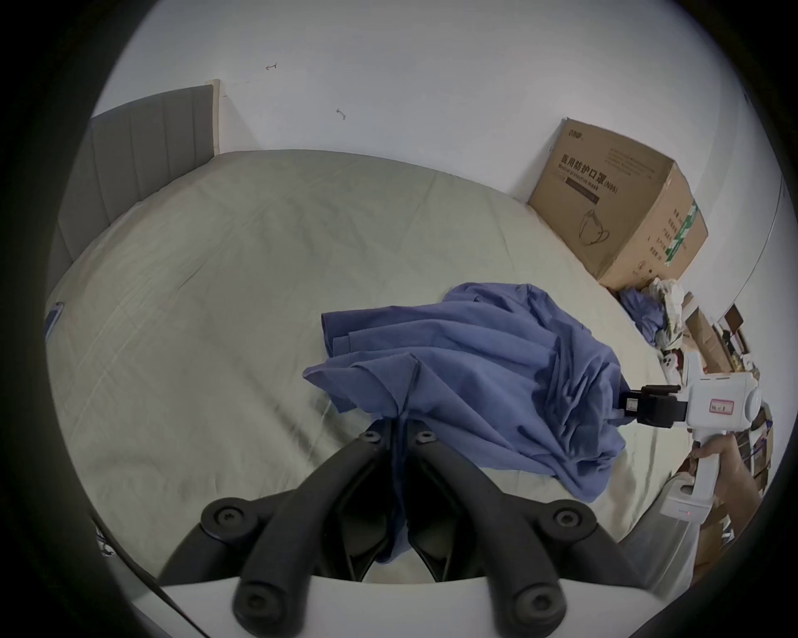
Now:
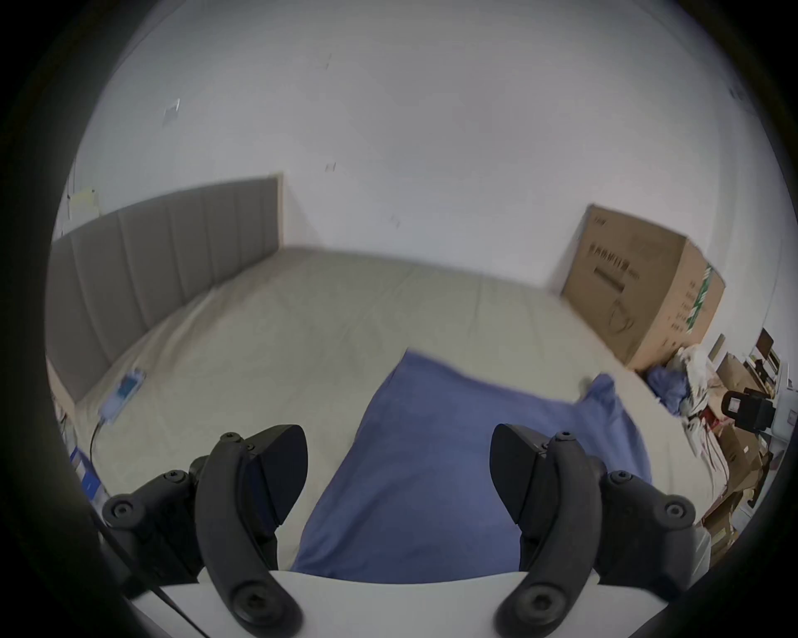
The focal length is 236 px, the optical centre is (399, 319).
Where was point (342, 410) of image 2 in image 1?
[235, 289]
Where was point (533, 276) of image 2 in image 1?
[497, 180]
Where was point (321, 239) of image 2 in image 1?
[259, 141]
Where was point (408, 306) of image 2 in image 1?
[344, 188]
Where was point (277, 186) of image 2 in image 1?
[212, 94]
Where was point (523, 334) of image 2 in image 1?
[482, 223]
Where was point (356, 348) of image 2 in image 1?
[270, 225]
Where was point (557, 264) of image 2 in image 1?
[524, 172]
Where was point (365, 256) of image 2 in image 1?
[306, 152]
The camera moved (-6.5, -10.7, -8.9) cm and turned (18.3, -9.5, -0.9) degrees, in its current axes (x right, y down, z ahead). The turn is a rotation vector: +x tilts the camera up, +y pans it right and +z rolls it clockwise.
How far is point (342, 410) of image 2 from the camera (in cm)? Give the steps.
Match in image 1: (235, 289)
Lens distortion: too large to triangulate
Estimated depth ~ 36.6 cm
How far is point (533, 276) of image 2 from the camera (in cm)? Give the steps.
Match in image 1: (497, 180)
Lens distortion: too large to triangulate
Estimated depth ~ 106.3 cm
